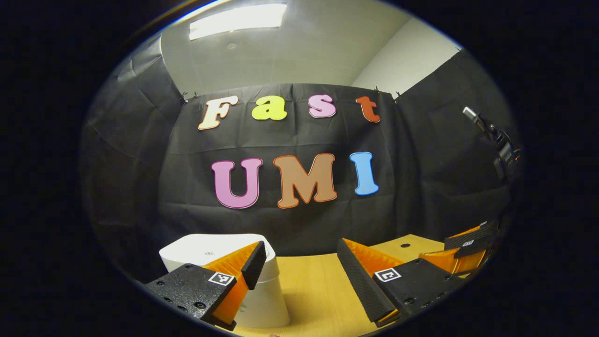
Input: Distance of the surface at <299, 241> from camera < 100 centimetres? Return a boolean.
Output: True
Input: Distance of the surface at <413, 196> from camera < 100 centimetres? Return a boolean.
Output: True
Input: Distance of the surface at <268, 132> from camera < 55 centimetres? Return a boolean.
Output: False
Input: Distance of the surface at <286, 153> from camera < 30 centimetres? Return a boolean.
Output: False
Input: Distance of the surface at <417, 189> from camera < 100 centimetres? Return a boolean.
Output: True
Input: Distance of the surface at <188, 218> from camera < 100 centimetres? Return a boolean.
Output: True
